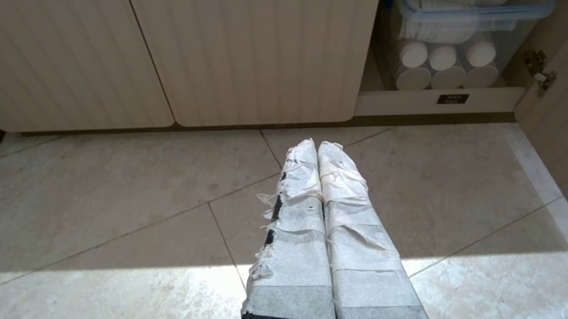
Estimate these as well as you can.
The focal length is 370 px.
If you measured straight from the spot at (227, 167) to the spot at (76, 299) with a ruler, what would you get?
Best guess: 41.4 cm.
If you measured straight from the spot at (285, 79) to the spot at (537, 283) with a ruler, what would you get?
Best guess: 65.9 cm.
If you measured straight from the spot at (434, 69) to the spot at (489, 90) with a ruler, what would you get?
Best guess: 14.4 cm.
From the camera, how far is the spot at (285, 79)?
It's roughly 79.2 cm from the lens.
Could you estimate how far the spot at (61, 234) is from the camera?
Looks like 79.4 cm.
